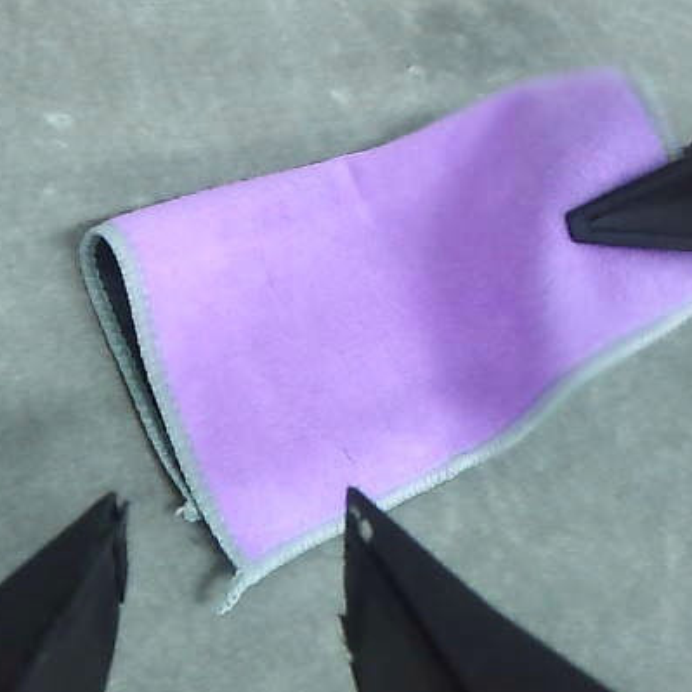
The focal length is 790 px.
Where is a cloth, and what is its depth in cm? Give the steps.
Location: (361, 319)
Edge pixels: (345, 155), (482, 460)
Apparent size = sqrt((482 - 345)^2 + (460 - 155)^2) = 334 px
Physical size ≈ 13.4 cm
Distance = focal length * physical size / apparent size = 790 * 13.4 / 334 = 31.7 cm
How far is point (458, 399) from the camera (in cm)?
30.4
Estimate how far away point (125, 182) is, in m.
0.298
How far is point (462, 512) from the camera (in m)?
0.301
